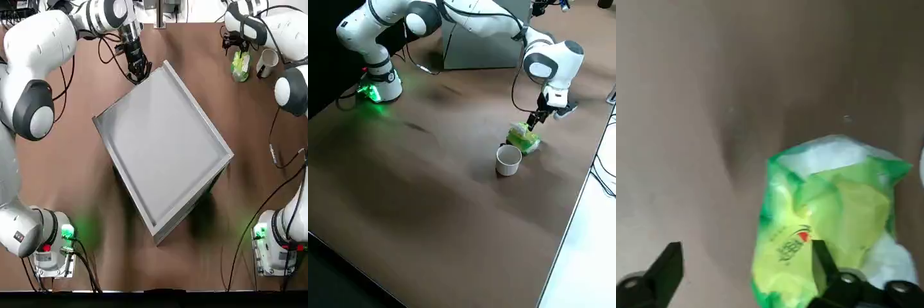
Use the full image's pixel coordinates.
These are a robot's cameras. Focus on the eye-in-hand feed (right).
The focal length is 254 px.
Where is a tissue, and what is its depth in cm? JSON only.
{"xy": [830, 219], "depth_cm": 14.0}
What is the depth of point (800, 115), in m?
0.20
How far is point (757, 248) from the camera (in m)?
0.18
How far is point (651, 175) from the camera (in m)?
0.20
